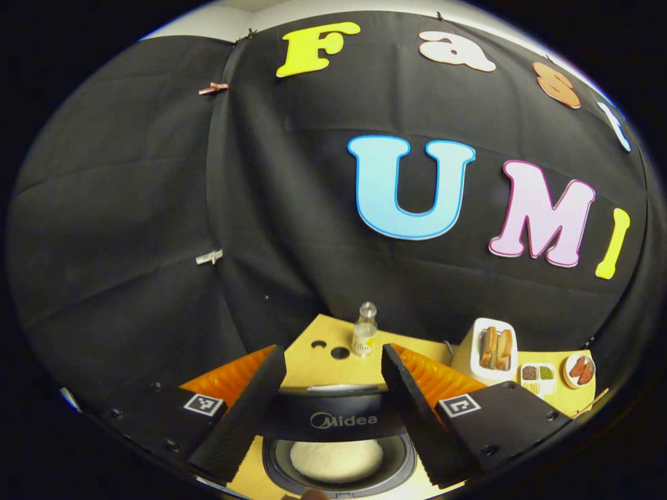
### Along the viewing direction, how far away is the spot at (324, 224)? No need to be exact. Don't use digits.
Sixty-three centimetres.

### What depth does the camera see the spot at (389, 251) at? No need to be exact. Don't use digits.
Sixty centimetres.

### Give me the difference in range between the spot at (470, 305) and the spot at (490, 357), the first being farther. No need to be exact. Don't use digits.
Twenty-three centimetres.

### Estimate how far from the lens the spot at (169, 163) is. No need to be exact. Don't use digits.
Fifty centimetres.

